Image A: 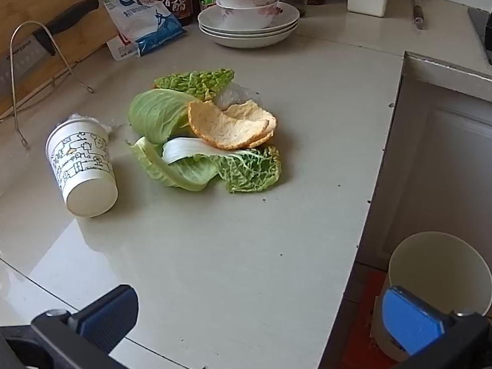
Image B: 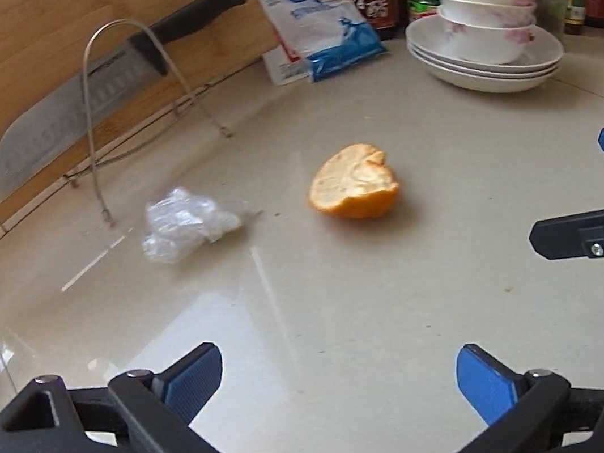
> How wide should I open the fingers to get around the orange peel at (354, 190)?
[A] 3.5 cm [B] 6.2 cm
B
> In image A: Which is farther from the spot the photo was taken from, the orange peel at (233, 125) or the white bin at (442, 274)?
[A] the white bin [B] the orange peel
A
